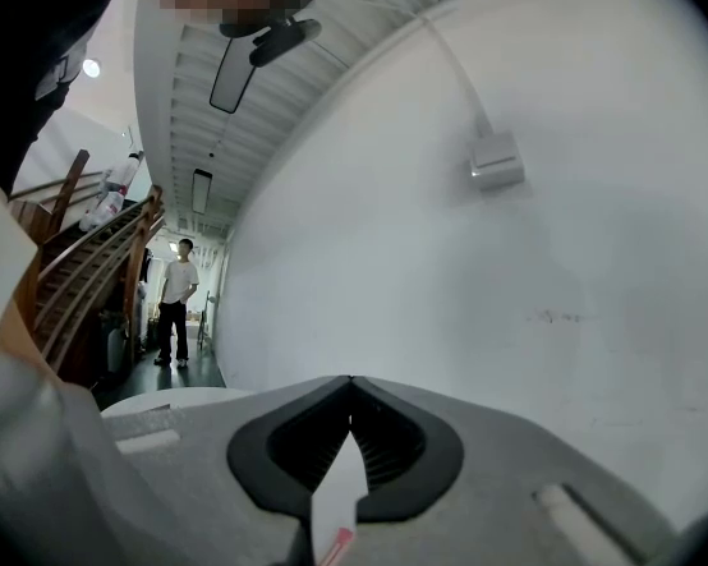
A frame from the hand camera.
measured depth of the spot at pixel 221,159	1.74 meters
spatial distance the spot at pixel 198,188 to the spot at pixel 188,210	1.54 meters
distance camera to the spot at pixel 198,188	1.78 meters
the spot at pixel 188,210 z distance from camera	2.75 meters
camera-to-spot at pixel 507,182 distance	0.25 meters
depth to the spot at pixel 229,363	1.65 meters
